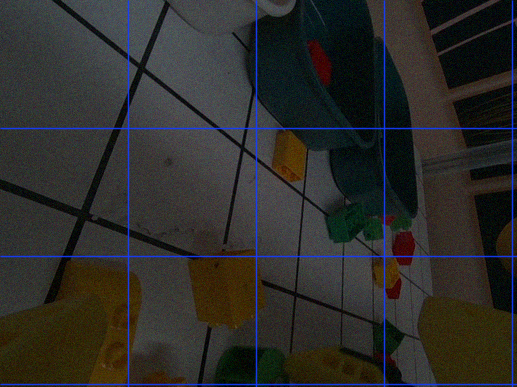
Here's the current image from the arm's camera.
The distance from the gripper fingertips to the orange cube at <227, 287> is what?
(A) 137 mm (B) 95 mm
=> B
